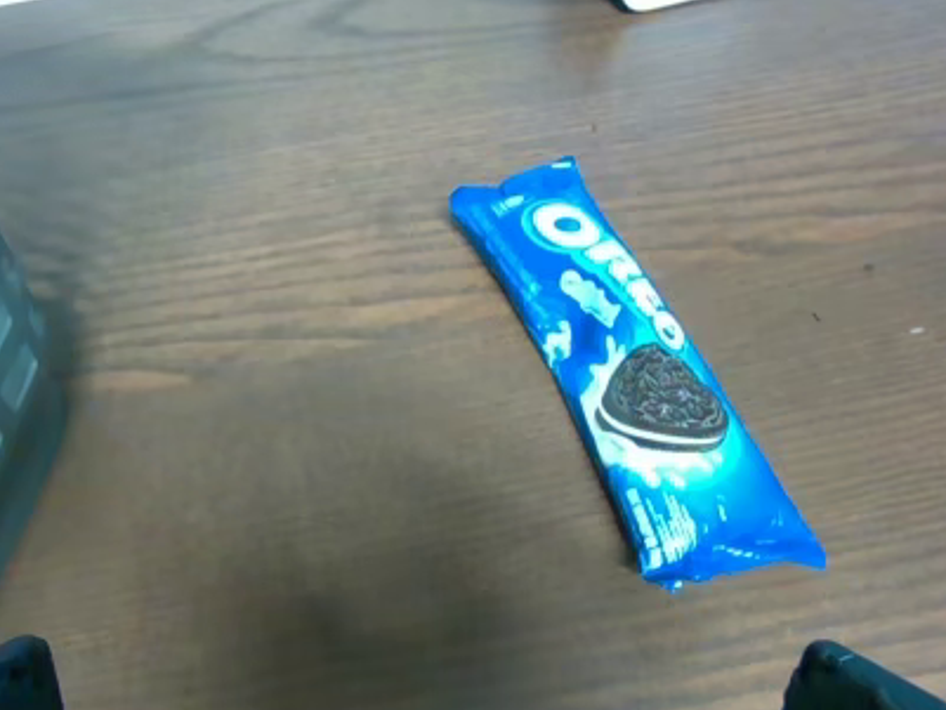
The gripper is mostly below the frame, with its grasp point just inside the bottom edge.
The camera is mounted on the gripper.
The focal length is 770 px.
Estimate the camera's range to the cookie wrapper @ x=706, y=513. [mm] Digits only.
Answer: 242
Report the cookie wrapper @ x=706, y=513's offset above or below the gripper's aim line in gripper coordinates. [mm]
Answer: 63 down
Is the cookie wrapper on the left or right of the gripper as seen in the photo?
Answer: right
